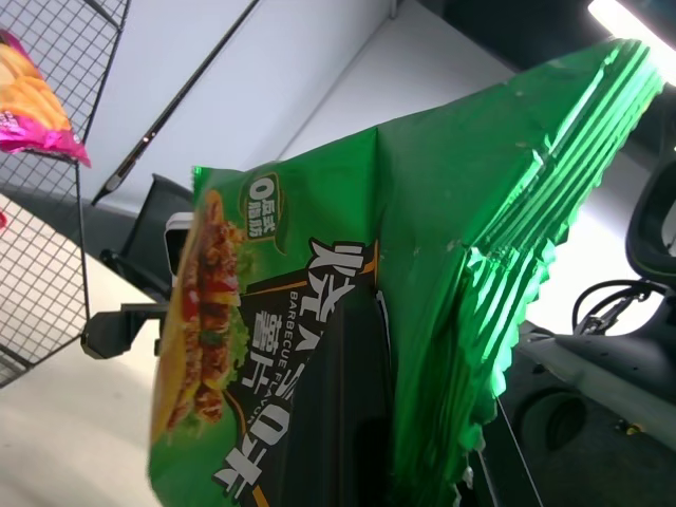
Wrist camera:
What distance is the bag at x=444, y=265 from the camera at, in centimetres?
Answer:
Approximately 6.5 centimetres.
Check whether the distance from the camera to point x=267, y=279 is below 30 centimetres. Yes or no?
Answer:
Yes.
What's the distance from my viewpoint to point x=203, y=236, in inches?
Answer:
I'd say 6.5 inches.
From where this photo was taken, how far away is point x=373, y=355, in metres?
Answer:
That's 0.069 metres.
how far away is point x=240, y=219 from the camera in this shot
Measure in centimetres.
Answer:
Close to 15.0 centimetres.
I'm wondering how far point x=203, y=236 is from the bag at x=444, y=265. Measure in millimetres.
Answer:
Straight line: 122 millimetres.
